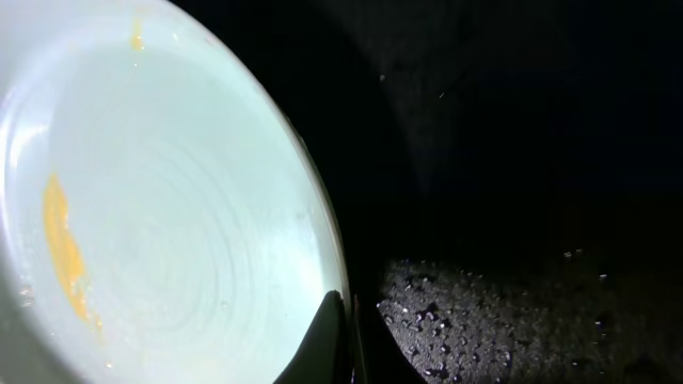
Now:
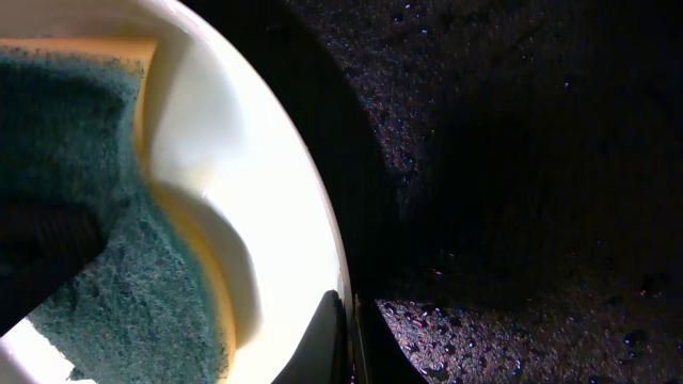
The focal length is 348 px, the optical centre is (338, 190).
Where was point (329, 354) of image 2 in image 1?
on the gripper
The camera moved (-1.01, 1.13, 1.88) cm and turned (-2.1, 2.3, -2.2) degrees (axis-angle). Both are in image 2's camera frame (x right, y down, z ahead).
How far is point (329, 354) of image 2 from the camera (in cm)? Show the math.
Same point in image 1: it moves with the camera, so can't triangulate
Estimated depth: about 6.2 cm
